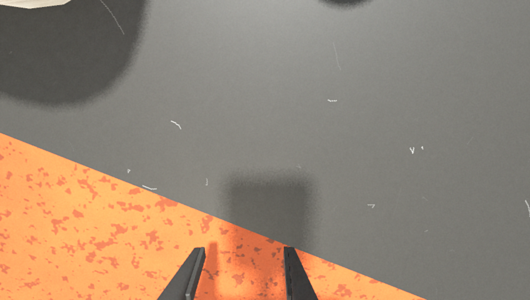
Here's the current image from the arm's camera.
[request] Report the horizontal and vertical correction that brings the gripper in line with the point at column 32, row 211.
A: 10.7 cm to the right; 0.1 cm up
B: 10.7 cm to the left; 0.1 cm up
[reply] B
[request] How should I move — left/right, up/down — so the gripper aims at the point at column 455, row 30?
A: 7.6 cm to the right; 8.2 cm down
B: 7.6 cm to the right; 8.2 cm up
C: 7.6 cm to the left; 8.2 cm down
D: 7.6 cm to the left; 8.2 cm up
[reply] B
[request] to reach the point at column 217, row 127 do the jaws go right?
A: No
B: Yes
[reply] A
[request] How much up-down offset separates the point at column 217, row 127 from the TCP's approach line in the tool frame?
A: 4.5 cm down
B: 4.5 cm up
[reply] B
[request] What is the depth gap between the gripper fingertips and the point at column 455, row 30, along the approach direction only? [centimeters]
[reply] 2.0 cm
